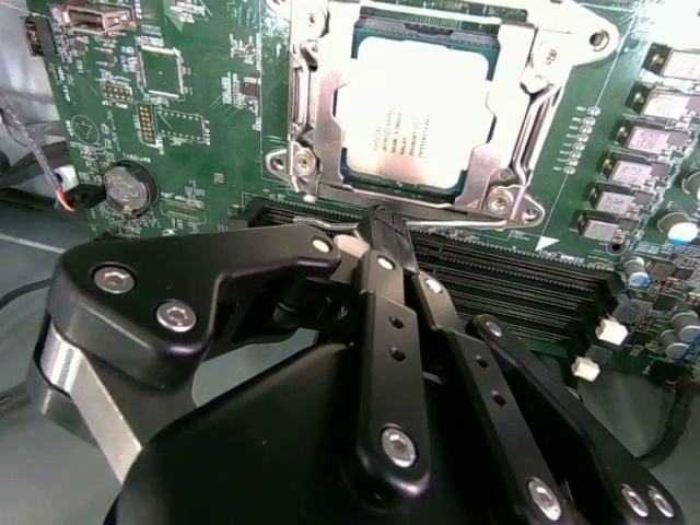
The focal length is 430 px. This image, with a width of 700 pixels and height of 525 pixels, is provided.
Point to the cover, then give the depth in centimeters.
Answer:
[329, 109], 14.2 centimeters

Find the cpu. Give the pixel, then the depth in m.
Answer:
(415,109), 0.135 m

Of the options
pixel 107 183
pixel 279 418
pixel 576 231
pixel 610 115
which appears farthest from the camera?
pixel 107 183

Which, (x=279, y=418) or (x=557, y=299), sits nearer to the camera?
(x=279, y=418)

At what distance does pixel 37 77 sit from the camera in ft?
0.608

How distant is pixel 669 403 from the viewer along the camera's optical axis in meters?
0.171

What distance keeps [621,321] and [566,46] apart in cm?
9.0

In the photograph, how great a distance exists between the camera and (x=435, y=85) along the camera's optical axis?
12.9 cm

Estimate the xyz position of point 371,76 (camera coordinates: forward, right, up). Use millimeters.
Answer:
(132, 7, 57)

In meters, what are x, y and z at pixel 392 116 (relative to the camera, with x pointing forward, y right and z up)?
(0.137, 0.014, 0.046)

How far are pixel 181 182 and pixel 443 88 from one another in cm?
11.3

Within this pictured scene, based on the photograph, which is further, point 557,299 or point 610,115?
point 557,299

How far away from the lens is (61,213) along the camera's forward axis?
0.746 ft

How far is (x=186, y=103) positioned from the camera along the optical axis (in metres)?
0.161

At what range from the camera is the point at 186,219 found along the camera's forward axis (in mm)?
192

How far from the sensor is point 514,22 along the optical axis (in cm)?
11.8

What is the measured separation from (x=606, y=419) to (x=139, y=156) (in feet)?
0.705

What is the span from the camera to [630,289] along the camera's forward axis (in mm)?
157
